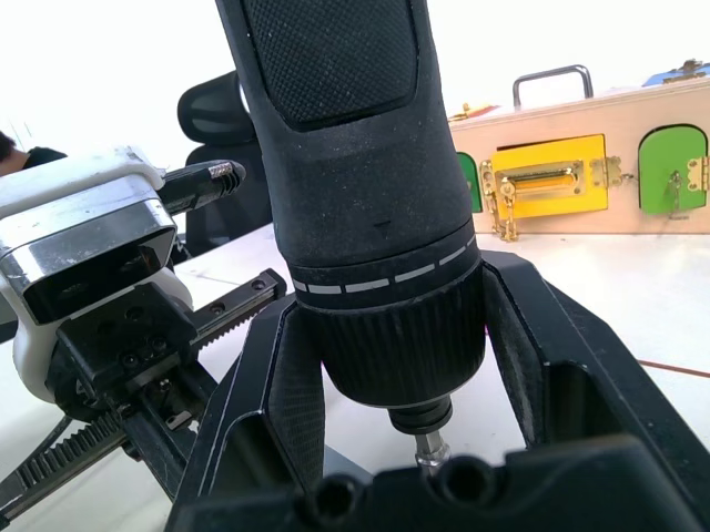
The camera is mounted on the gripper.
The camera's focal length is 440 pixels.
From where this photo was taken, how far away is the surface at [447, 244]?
0.075 m
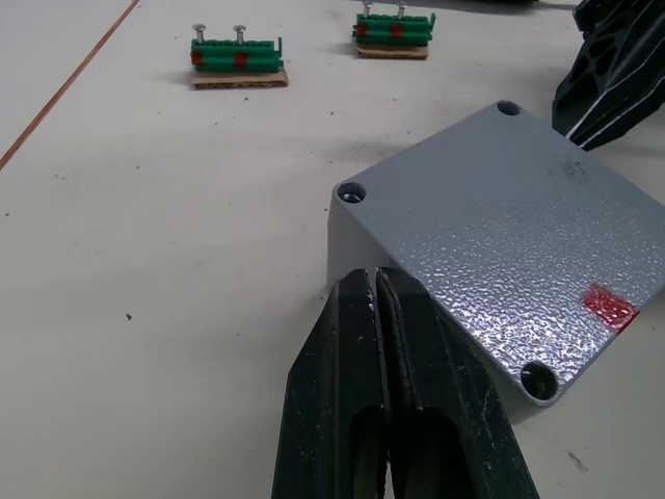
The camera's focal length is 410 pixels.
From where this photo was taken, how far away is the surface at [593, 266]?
0.103 m
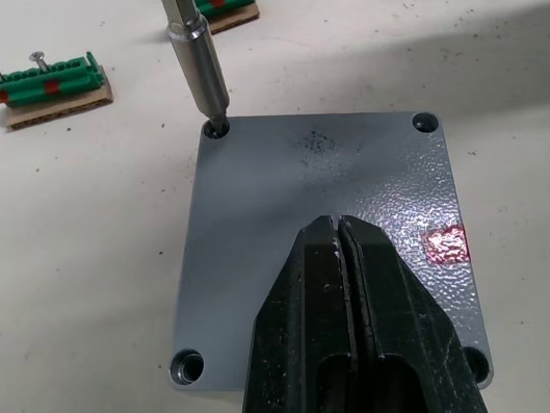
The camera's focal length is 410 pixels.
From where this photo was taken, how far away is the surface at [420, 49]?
0.208 m
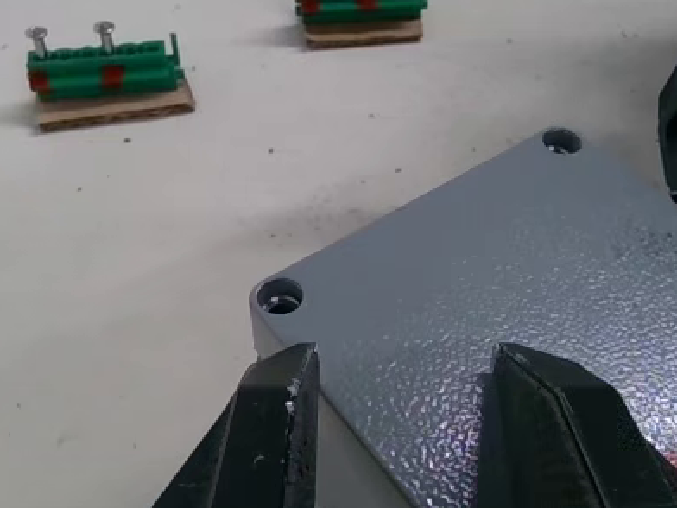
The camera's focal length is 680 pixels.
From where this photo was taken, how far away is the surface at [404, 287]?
0.114 m
